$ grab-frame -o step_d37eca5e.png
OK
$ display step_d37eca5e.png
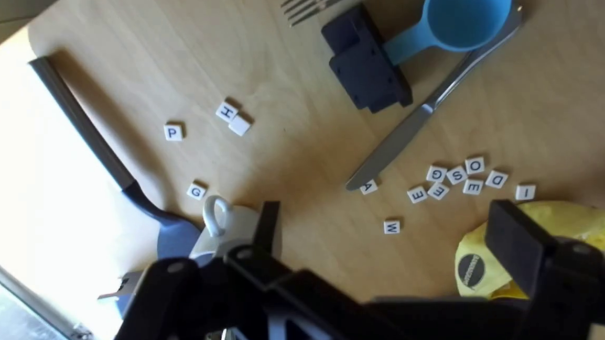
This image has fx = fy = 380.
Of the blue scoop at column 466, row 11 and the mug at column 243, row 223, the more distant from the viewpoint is the mug.
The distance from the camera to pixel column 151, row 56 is 395 mm.
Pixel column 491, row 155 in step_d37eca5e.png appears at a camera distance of 410 mm.
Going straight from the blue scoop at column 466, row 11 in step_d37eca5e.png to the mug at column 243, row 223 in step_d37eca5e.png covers 303 mm.
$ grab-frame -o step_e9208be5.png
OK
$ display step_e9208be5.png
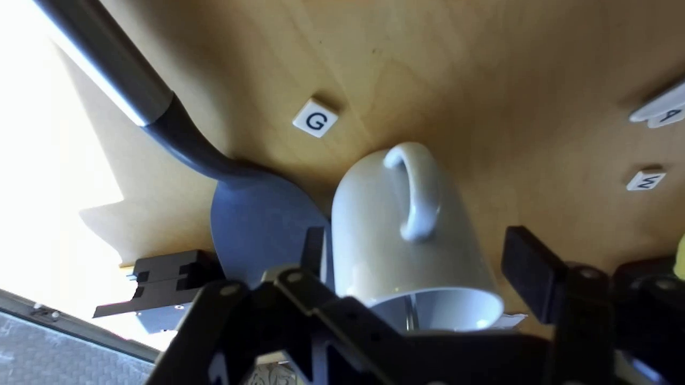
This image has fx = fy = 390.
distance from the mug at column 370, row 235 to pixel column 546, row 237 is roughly 211 mm
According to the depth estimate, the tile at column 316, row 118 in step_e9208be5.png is 204 mm from the camera.
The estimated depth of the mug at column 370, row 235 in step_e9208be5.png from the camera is 190 mm.
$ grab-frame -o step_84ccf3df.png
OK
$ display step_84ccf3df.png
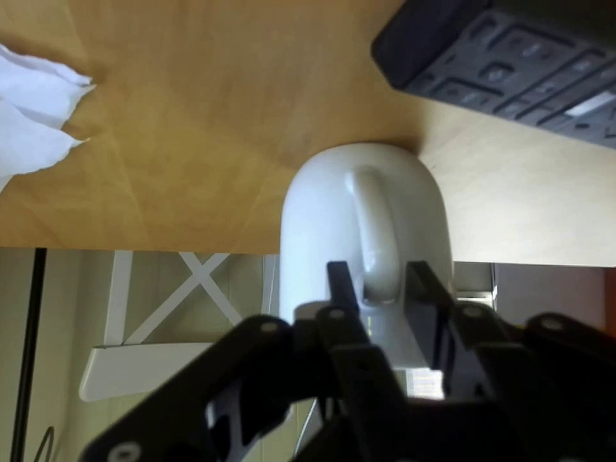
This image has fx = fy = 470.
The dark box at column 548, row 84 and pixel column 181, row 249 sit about 343 mm from each other.
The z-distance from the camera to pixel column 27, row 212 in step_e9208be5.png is 256 mm.
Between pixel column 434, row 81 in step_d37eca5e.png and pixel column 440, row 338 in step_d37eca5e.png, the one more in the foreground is pixel column 440, row 338 in step_d37eca5e.png.
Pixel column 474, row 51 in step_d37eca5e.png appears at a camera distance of 356 mm.
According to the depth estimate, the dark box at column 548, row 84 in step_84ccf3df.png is 134 mm from the camera.
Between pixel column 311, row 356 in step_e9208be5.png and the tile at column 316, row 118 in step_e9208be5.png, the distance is 130 mm.
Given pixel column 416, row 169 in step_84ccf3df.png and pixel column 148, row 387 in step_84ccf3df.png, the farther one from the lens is pixel column 148, row 387 in step_84ccf3df.png.
